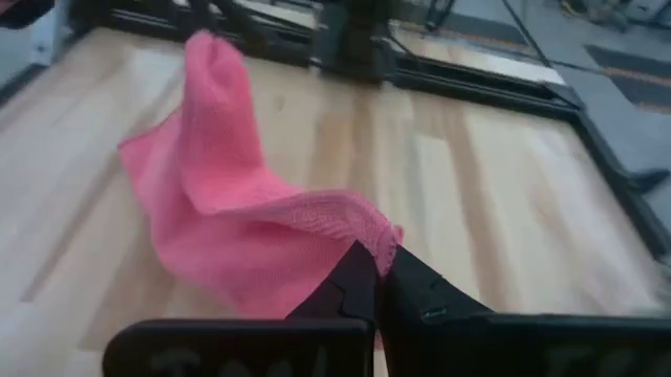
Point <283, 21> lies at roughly 55.7 centimeters from the camera.
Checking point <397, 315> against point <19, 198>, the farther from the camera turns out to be point <19, 198>.
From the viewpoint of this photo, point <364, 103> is 47.2 centimeters away.
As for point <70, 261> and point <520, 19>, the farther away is point <520, 19>.
